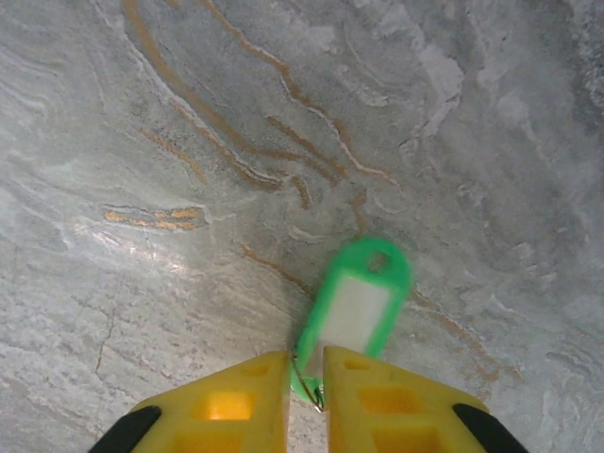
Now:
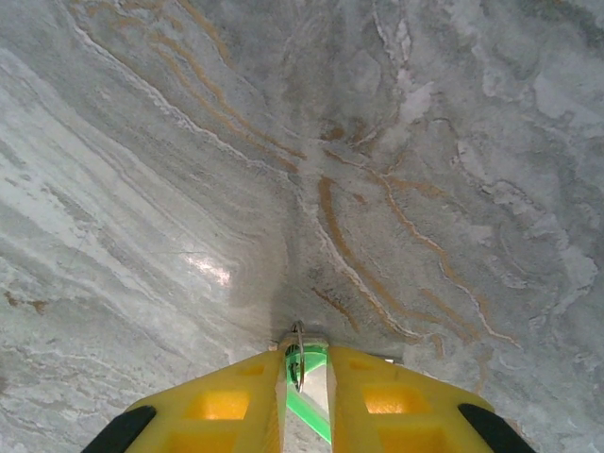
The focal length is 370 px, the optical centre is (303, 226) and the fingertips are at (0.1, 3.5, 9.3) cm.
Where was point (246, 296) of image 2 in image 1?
[64, 148]
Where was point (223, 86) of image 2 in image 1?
out of view
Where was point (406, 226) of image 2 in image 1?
[233, 34]
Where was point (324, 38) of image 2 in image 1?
out of view
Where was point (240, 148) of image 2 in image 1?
out of view
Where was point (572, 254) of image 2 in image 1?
[432, 55]
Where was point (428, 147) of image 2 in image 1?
out of view
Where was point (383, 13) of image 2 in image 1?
out of view
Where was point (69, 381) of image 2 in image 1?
out of view
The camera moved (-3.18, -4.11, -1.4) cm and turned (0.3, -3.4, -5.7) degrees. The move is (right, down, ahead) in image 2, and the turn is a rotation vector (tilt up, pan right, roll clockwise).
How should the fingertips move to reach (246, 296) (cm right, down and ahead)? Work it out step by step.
In image 1: (64, 148)
Lens distortion: small
Corrected for the turn = (64, 148) rotated by (-0.3, 3.4, 5.7) degrees = (103, 131)
Shift in y = 131 - 296 = -165 px
Pixels from centre = 131 - 226 = -95 px
Depth = (focal length · move down - pixels from centre · move ahead) / shift = (370 · (-4.11) - (-95) · (-1.4)) / (-165) = (-1520.7 - 133) / (-165) = -1653.7 / (-165) = 10.0 cm
Right of the camera = (x - centre x) · depth / focal length = (246 - 303) · 10.0 / 370 = -1.5 cm
Down from the camera = (y - centre y) · depth / focal length = (296 - 226) · 10.0 / 370 = 1.9 cm
Offset = (right, down, depth) - fingertips = (-1.5, 1.9, 10.0) - (0.1, 3.5, 9.3) = (-1.6, -1.6, 0.7) cm
Between the fingers? maybe
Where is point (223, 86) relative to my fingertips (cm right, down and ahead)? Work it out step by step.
In image 1: out of view, so can't triangulate
Depth by eye ≈ 8.4 cm
Right of the camera = (x - centre x) · depth / focal length = (223 - 303) · 8.4 / 370 = -1.8 cm
Down from the camera = (y - centre y) · depth / focal length = (86 - 226) · 8.4 / 370 = -3.2 cm
Offset = (right, down, depth) - fingertips = (-1.8, -3.2, 8.4) - (0.1, 3.5, 9.3) = (-1.9, -6.7, -0.9) cm
Between the fingers? no
